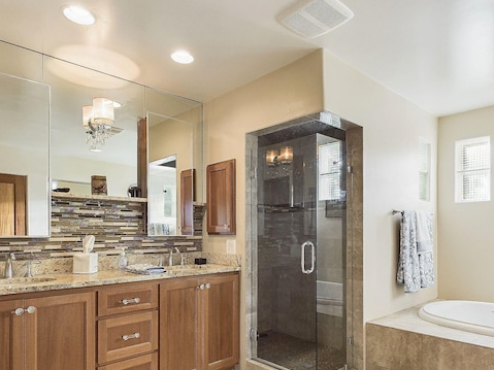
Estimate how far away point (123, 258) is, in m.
2.98
